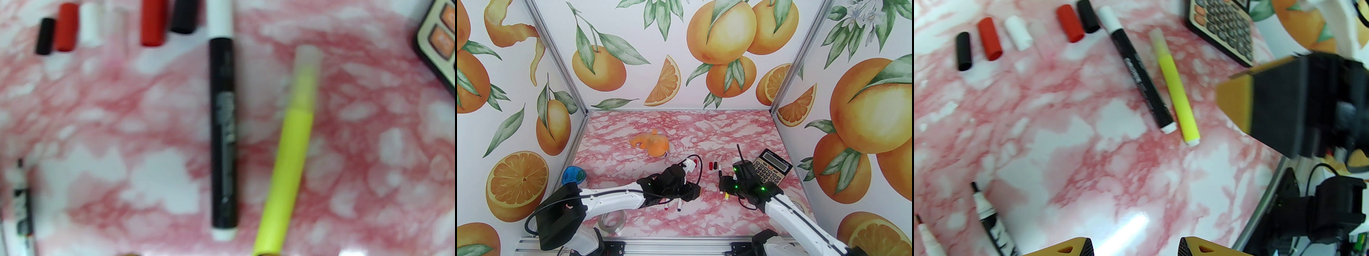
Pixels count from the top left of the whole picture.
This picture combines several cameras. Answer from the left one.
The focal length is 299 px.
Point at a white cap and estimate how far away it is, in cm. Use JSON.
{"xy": [220, 13], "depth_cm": 16.1}
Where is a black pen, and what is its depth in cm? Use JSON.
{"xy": [222, 114], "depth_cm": 15.7}
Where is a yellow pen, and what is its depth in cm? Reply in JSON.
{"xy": [288, 158], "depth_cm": 14.7}
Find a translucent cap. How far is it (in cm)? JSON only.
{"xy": [305, 66], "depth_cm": 14.7}
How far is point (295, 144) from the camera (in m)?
0.15
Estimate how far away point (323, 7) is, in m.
0.15
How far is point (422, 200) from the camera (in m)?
0.13
